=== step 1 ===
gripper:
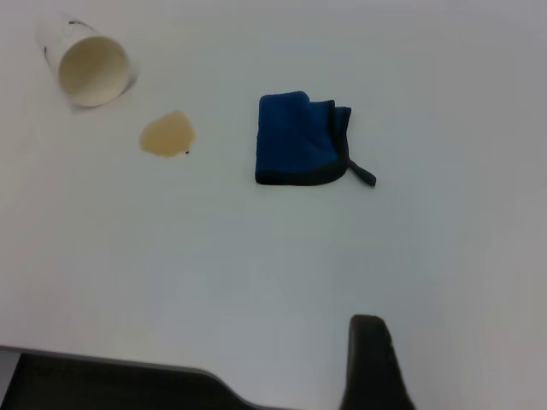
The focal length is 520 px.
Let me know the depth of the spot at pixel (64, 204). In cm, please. 56.4 cm
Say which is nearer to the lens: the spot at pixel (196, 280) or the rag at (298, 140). the spot at pixel (196, 280)
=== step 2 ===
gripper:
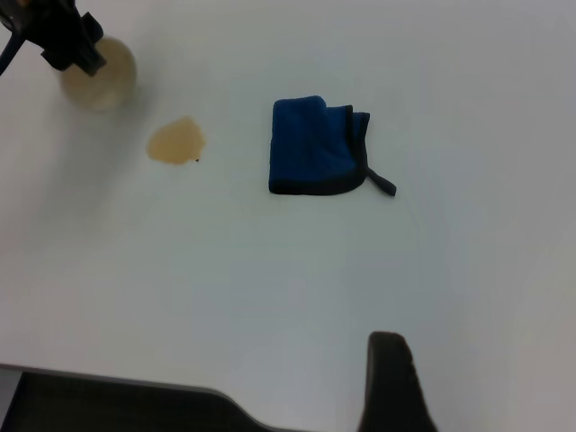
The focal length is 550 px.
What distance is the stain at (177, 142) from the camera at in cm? 61.4 cm
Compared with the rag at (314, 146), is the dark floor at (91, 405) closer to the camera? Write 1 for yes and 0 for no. 0
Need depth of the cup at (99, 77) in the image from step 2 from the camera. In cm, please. 62.0 cm
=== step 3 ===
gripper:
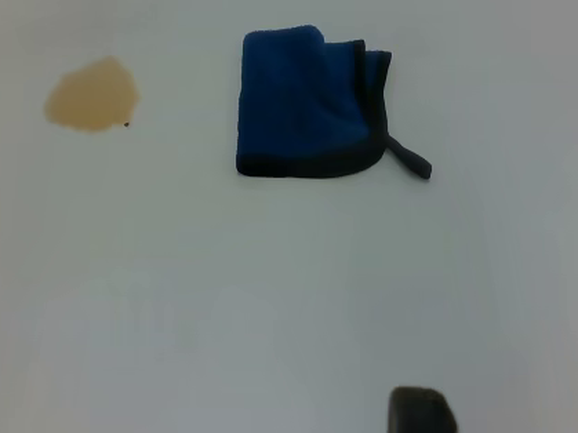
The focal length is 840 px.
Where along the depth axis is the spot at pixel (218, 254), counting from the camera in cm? 53.9 cm
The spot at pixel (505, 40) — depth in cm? 64.0 cm
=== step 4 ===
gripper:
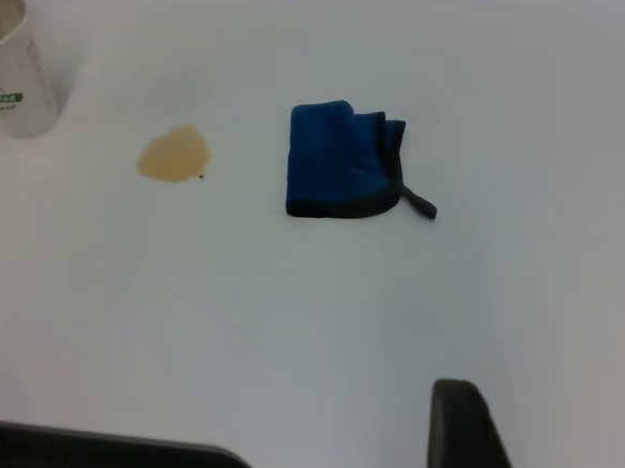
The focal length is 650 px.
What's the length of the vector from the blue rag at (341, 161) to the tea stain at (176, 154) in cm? 15.7 cm
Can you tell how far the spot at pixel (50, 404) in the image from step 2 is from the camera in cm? 125.1 cm
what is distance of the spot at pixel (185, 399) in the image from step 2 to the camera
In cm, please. 46.7 cm
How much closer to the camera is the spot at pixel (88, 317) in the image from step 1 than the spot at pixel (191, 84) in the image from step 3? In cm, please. 12.1 cm
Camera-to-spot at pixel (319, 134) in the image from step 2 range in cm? 59.9 cm
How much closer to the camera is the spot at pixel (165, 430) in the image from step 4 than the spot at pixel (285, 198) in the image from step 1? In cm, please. 9.3 cm
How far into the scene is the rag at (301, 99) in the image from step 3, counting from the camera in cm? 59.4 cm
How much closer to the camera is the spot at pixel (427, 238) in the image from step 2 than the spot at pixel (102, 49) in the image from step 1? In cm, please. 8.5 cm
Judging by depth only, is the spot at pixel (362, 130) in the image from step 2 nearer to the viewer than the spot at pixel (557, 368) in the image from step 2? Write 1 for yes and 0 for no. 0
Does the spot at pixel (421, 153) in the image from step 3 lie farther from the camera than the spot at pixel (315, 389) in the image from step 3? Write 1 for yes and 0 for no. 1
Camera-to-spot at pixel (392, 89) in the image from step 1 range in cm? 64.5 cm
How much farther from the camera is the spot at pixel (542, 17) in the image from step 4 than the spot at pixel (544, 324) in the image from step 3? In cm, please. 20.0 cm
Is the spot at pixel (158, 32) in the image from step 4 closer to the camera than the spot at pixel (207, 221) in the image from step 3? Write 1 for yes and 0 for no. 0
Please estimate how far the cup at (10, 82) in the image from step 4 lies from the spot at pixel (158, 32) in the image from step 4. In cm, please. 19.5 cm
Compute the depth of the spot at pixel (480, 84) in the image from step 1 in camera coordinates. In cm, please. 64.5 cm
